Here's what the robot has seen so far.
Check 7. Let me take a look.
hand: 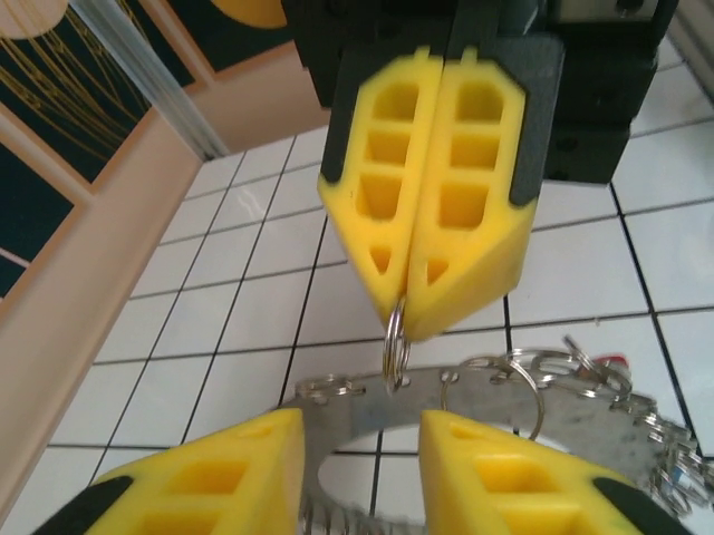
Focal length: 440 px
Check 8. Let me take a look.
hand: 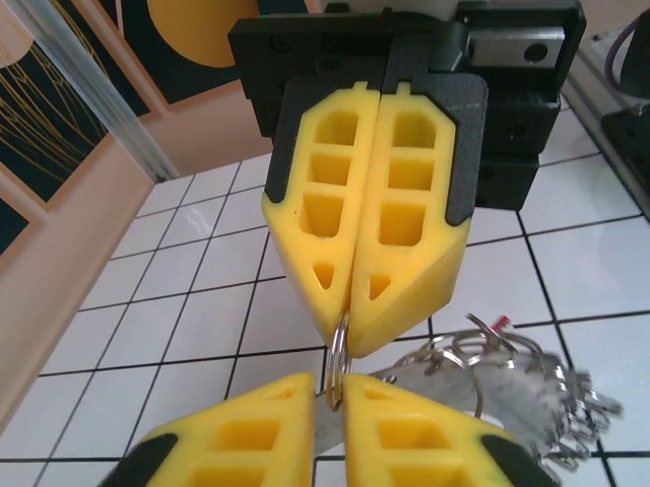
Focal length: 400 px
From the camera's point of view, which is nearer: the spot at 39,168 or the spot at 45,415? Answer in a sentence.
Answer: The spot at 45,415 is nearer.
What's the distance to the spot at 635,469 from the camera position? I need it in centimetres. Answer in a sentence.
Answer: It's 24.6 centimetres away.
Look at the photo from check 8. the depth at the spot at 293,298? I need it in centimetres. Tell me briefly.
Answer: Roughly 44.7 centimetres.
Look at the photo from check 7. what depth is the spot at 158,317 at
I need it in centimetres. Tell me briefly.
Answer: Somewhere near 55.5 centimetres.
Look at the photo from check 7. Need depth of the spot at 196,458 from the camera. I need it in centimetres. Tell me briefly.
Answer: Roughly 7.1 centimetres.
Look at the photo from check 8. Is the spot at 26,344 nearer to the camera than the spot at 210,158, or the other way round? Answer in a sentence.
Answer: That would be the spot at 26,344.
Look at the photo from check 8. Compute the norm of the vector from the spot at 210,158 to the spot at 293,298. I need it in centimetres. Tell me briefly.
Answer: 48.4 centimetres
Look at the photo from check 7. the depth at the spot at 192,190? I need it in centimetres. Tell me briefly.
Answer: About 74.3 centimetres from the camera.
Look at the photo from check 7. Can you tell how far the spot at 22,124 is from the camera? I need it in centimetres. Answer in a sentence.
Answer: It's about 55.8 centimetres away.
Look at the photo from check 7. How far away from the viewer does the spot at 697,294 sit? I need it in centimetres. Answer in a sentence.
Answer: The depth is 30.8 centimetres.
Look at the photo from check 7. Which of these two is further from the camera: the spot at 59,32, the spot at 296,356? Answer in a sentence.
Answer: The farther one is the spot at 59,32.
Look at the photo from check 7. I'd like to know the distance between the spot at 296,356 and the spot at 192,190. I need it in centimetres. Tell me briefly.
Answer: Roughly 44.4 centimetres.
